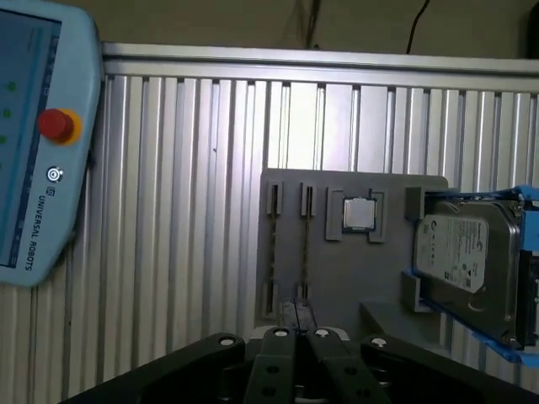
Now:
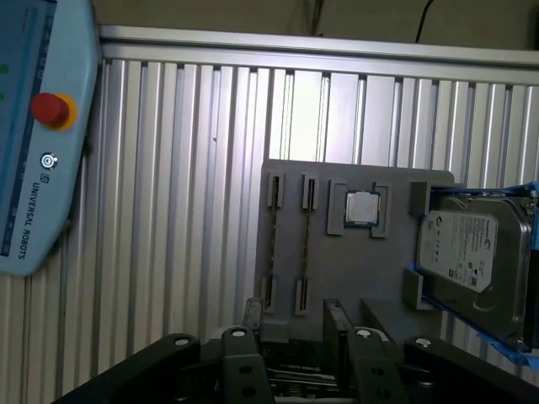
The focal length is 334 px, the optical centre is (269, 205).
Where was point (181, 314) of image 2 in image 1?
[184, 321]
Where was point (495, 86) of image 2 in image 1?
[484, 93]
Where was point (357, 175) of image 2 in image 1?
[353, 182]
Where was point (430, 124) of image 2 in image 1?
[423, 131]
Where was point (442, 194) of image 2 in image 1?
[436, 199]
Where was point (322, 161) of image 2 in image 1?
[320, 168]
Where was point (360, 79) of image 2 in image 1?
[354, 89]
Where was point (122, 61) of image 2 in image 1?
[124, 76]
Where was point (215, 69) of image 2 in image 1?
[214, 82]
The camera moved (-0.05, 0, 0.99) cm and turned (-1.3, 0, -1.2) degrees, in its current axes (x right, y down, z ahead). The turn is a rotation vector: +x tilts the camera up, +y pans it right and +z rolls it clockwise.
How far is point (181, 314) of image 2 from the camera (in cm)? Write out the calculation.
In image 1: (184, 321)
Lens distortion: small
Without the rotation = (184, 321) rotated by (1.3, 0, 1.2) degrees = (182, 311)
Disparity in y = 311 - 314 = -3 px, too small to triangulate
Estimated depth ≈ 36.9 cm
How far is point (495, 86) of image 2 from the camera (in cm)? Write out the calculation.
In image 1: (484, 93)
Lens distortion: small
Without the rotation = (484, 93) rotated by (1.3, 0, 1.2) degrees = (488, 89)
Disparity in x = 488 - 495 = -7 px, too small to triangulate
Estimated depth ≈ 35.5 cm
